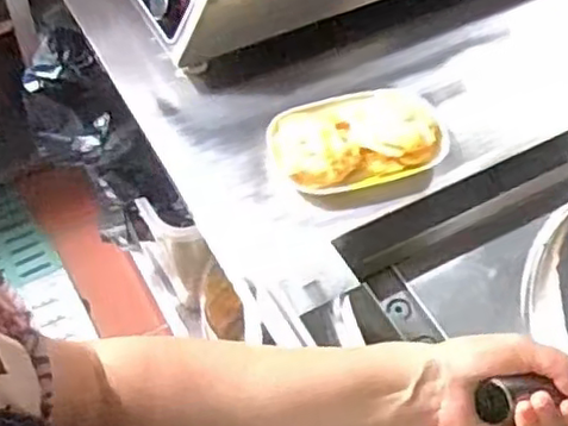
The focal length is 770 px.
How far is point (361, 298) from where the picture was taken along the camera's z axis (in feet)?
2.352

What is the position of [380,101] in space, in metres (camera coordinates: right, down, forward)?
(0.122, -0.141, 0.970)

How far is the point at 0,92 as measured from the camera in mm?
1765

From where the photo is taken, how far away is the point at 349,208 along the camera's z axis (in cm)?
92.1

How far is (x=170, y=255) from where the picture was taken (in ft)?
4.691

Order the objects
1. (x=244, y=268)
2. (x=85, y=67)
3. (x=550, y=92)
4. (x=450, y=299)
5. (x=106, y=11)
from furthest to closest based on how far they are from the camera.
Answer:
(x=106, y=11) > (x=85, y=67) > (x=550, y=92) > (x=244, y=268) > (x=450, y=299)

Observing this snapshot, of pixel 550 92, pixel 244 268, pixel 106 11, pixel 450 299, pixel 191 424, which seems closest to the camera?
pixel 191 424

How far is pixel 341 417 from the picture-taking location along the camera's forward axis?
457 millimetres

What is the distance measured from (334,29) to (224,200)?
480 mm

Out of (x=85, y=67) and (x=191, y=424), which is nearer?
(x=191, y=424)

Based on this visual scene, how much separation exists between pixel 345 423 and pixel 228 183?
0.520m

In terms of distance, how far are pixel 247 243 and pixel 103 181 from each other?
1.584 feet

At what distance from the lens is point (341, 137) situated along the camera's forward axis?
941mm

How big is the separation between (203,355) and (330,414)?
83mm

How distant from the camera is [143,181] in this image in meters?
1.287

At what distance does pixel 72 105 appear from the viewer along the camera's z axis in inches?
51.90

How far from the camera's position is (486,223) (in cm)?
82.1

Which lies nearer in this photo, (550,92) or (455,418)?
(455,418)

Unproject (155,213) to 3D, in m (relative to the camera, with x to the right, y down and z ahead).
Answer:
(-0.213, 0.001, 1.295)

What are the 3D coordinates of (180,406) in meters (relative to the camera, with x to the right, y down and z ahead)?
(-0.058, 0.109, 0.436)

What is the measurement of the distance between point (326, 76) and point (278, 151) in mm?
192

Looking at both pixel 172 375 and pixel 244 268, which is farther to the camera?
pixel 244 268

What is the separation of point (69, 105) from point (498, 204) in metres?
0.791
